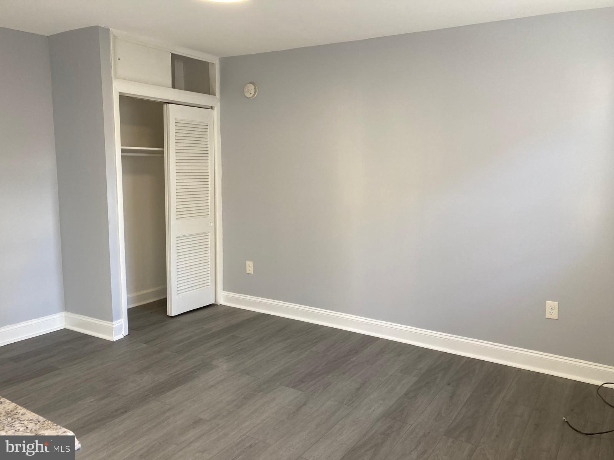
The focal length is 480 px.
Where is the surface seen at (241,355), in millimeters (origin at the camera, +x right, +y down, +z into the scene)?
(-480, 931, 3572)

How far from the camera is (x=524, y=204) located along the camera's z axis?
10.8 ft

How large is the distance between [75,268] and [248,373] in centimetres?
180

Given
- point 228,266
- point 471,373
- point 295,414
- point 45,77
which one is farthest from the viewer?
point 228,266

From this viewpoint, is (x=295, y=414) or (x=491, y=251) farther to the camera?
(x=491, y=251)

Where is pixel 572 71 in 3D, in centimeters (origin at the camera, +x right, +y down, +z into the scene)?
(169, -101, 308)

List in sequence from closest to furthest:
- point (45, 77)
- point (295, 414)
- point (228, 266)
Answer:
point (295, 414) → point (45, 77) → point (228, 266)

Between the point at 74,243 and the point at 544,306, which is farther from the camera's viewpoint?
the point at 74,243

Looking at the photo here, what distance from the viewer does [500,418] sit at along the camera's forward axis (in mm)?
2730

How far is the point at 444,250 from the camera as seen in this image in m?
3.62

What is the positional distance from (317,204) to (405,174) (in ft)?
2.74

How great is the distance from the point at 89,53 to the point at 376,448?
11.0ft

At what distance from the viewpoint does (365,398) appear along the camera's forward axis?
2959 millimetres

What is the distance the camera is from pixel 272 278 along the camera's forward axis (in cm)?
453

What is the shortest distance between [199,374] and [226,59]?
2869 millimetres

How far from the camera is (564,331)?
3.23 metres

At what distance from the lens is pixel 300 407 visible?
2848mm

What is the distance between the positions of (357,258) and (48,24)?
2912mm

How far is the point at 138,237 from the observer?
4742mm

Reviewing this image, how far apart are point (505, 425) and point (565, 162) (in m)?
1.70

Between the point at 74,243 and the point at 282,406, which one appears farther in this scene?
the point at 74,243

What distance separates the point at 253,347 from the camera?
3732 mm

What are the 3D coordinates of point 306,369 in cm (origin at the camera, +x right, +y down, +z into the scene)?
(0, 97, 335)
